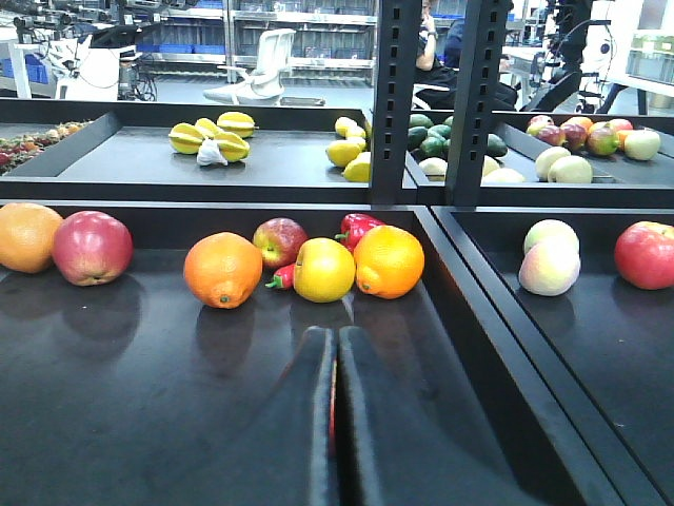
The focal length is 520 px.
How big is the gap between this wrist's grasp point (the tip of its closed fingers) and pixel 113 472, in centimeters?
39.4

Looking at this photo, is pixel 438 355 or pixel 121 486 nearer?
pixel 121 486

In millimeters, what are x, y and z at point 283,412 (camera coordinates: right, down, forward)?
(-9, 28, 81)

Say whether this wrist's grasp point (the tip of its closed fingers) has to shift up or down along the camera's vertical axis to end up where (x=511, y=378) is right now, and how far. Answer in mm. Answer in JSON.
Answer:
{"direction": "down", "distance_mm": 92}

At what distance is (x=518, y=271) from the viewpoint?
782mm

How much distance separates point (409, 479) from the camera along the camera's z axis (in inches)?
2.48

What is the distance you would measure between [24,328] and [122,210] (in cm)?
23.0

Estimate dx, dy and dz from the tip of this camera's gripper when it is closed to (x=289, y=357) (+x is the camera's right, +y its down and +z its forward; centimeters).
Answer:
(-6.0, 10.9, 45.3)

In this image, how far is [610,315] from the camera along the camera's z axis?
26.31 inches

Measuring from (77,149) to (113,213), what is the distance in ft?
1.858

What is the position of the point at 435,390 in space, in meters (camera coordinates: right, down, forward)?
(0.093, 0.161, 0.528)

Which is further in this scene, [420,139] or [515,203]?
[420,139]

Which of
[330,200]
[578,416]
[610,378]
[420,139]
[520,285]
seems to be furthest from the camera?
[420,139]

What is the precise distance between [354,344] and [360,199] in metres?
0.825

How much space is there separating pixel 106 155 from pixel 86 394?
0.900 metres

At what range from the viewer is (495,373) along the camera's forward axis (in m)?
0.473

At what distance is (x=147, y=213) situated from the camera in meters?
0.788

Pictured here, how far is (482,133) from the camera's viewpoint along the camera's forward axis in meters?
0.817

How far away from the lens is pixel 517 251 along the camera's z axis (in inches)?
33.63

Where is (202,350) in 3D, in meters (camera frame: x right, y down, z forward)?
(-0.157, 0.132, 0.580)

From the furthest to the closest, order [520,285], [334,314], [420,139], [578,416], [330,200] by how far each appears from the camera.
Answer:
[420,139] > [330,200] > [520,285] > [334,314] > [578,416]

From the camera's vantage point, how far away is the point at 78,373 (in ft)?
1.751

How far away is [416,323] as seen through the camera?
2.098ft

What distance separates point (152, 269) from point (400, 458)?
2.441ft

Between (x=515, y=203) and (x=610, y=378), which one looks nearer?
(x=610, y=378)

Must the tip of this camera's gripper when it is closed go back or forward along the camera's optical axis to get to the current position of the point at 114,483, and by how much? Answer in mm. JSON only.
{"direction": "forward", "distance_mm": 294}

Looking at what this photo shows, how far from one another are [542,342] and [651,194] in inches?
24.65
